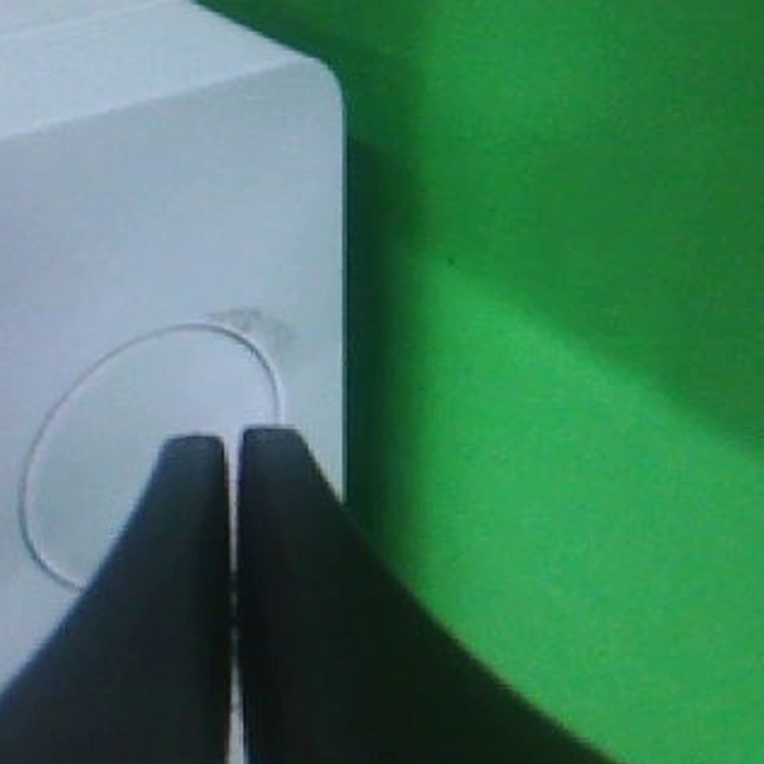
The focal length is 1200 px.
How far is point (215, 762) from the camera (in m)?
0.065
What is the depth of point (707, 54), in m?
0.107
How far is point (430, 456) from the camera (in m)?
0.160
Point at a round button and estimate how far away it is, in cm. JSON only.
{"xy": [181, 382], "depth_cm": 13.2}
